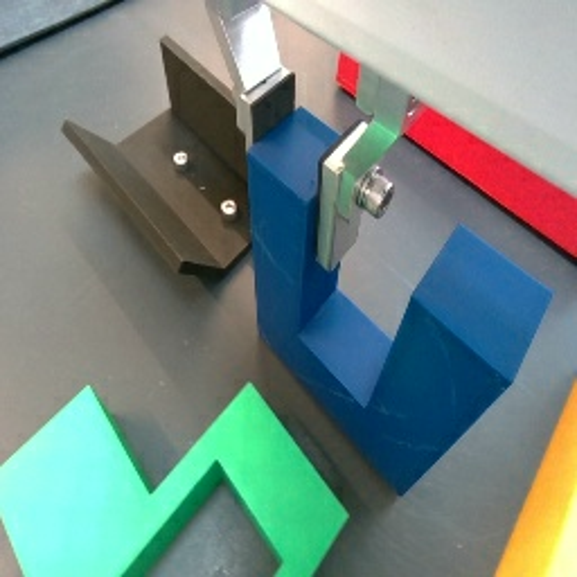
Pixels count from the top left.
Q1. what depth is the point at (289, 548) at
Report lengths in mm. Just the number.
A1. 137

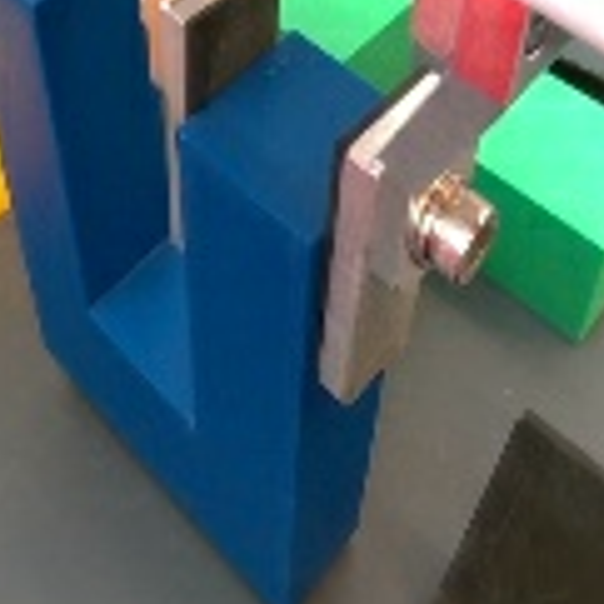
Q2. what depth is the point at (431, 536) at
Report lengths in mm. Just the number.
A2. 212

